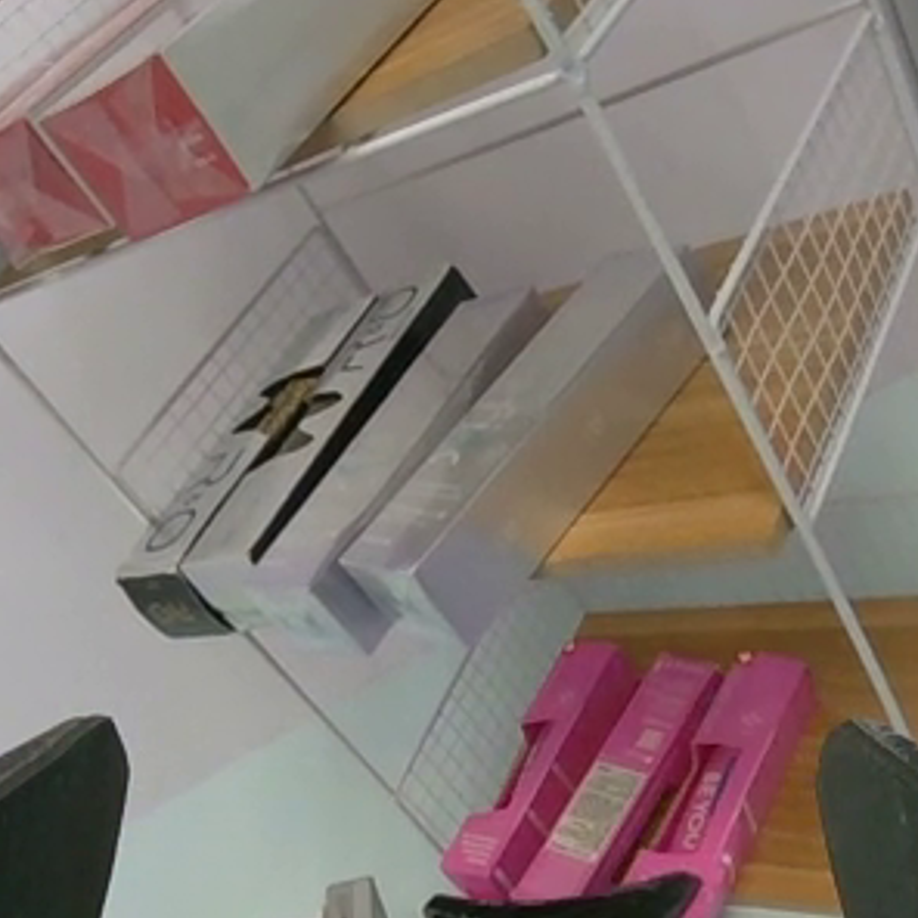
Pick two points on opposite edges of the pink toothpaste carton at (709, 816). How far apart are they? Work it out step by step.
Real size ~ 3.9 cm
Edges: (678, 801), (754, 838)
Size in pixels = sqrt((754 - 678)**2 + (838 - 801)**2) = 85 px
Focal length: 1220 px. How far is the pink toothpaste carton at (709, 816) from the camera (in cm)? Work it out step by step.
Depth = focal length * real size / size in pixels = 1220 * 3.9 / 85 = 56.0 cm
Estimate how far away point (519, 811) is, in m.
0.639
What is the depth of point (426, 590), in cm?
38.9
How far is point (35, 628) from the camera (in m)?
0.815
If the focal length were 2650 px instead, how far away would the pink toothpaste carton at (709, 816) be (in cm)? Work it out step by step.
Depth = focal length * real size / size in pixels = 2650 * 3.9 / 85 = 121.6 cm
